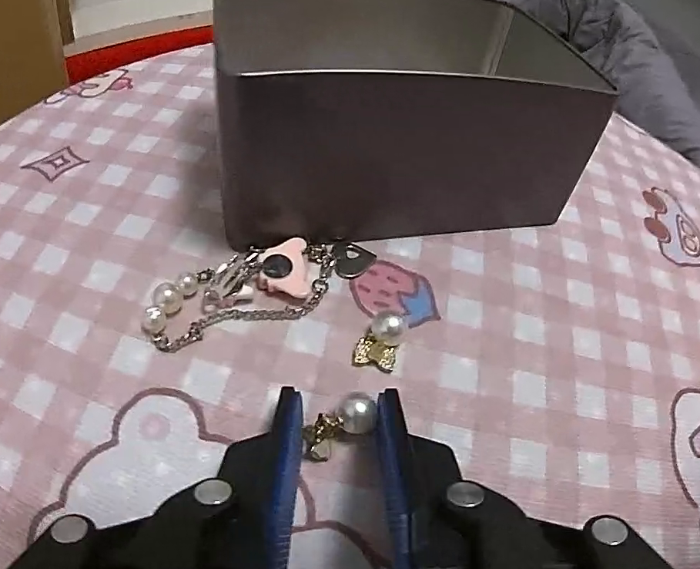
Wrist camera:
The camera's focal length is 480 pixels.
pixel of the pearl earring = column 346, row 422
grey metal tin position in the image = column 399, row 149
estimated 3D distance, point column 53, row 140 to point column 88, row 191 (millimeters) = 50
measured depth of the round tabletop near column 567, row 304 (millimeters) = 166
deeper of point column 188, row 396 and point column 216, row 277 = point column 216, row 277
